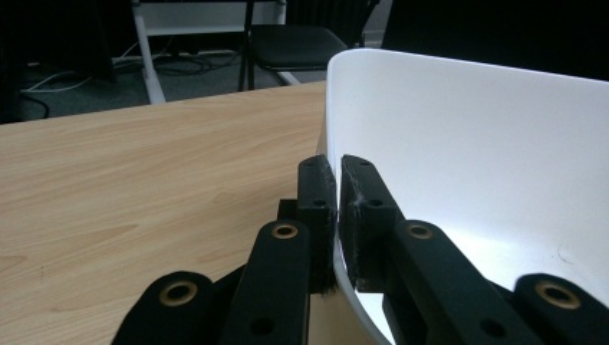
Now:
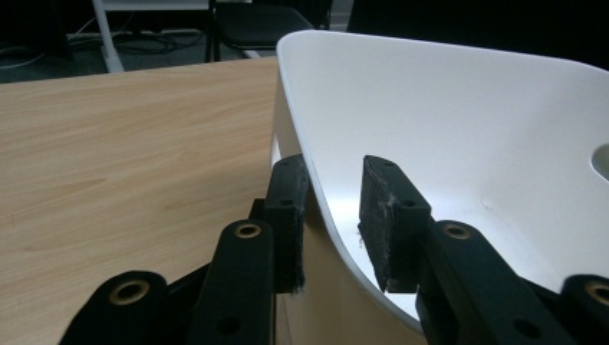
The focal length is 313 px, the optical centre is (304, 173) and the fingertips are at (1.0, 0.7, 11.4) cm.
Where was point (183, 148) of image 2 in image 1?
[218, 189]
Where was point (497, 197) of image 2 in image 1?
[577, 249]
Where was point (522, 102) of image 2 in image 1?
out of view
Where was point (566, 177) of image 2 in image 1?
out of view
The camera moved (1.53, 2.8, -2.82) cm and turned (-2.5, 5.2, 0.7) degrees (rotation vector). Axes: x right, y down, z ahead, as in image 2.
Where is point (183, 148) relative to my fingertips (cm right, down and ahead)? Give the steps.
In image 1: (218, 189)
Lens distortion: small
With the camera's turn undone = (218, 189) rotated by (2.5, -5.2, -0.7) degrees = (187, 177)
Parallax in y = 177 − 148 = 29 px
Pixels from centre = 177 − 173 = 4 px
Depth = (focal length × move down − pixels from centre × move ahead) ÷ parallax = (313 × 2.8 − 4 × (-2.82)) ÷ 29 = (876.4 − (-11.28)) ÷ 29 = 887.68 ÷ 29 = 30.6 cm
Right of the camera = (x − centre x) × depth ÷ focal length = (183 − 304) × 30.6 ÷ 313 = -11.8 cm
Down from the camera = (y − centre y) × depth ÷ focal length = (148 − 173) × 30.6 ÷ 313 = -2.4 cm
From the fingertips = (right, down, depth) − fingertips = (-11.8, -2.4, 30.6) − (1.0, 0.7, 11.4) = (-12.8, -3.1, 19.2) cm
Is that point where the fingertips would close? no
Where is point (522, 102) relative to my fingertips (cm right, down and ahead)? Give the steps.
In image 1: out of view, so can't triangulate
Depth ≈ 25.1 cm
Right of the camera = (x − centre x) × depth ÷ focal length = (522 − 304) × 25.1 ÷ 313 = 17.5 cm
Down from the camera = (y − centre y) × depth ÷ focal length = (102 − 173) × 25.1 ÷ 313 = -5.7 cm
From the fingertips = (right, down, depth) − fingertips = (17.5, -5.7, 25.1) − (1.0, 0.7, 11.4) = (16.5, -6.4, 13.7) cm
Is that point where the fingertips would close? no
